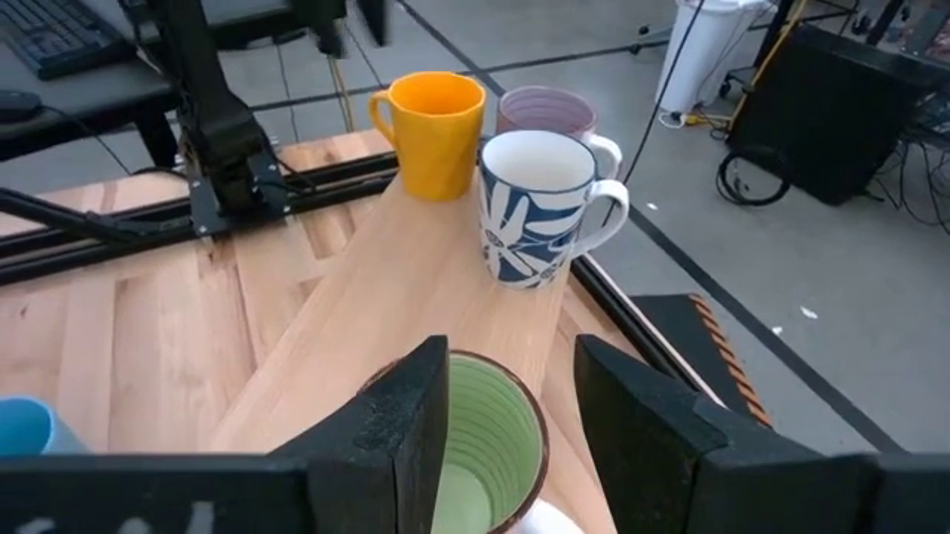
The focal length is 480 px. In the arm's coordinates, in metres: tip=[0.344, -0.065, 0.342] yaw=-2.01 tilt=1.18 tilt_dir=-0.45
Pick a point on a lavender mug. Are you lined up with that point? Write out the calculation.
Lavender mug: pixel (548, 110)
Going straight down, the gripper lands: below the image
Gap right in the image ≈ 0.060 m
Gap up in the image ≈ 0.341 m
Image right, in the arm's axes = (cos(yaw), sin(yaw)) = (cos(-2.01), sin(-2.01)) = (-0.425, -0.905)
Image up, in the arm's axes = (-sin(yaw), cos(yaw)) = (0.905, -0.425)
Move = gap right · image right + gap up · image up = 0.060 · (-0.425, -0.905) + 0.341 · (0.905, -0.425) = (0.283, -0.199) m
Goal = tip + move = (0.344, -0.065) + (0.283, -0.199) = (0.627, -0.264) m
Length of the move = √(0.283² + (-0.199)²) = 0.346 m
Lined up (within 0.02 m)? 0.346 ≥ 0.02, so no
